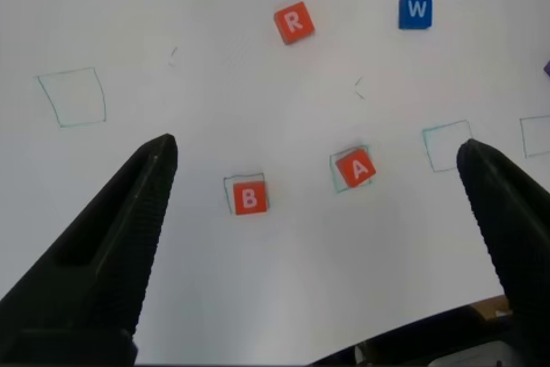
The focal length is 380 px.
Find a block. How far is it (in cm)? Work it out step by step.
Location: (294, 21)
Opposite edges: (278, 30), (309, 16)
Size in the image = √((309 − 278)² + (30 − 16)²) = 34 px
Actual size ≈ 3.2 cm
Distance = focal length × actual size ÷ size in the image = 380 × 3.2 ÷ 34 = 35.8 cm
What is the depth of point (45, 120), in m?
0.341
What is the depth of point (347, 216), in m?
0.397
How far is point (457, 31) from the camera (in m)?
0.404
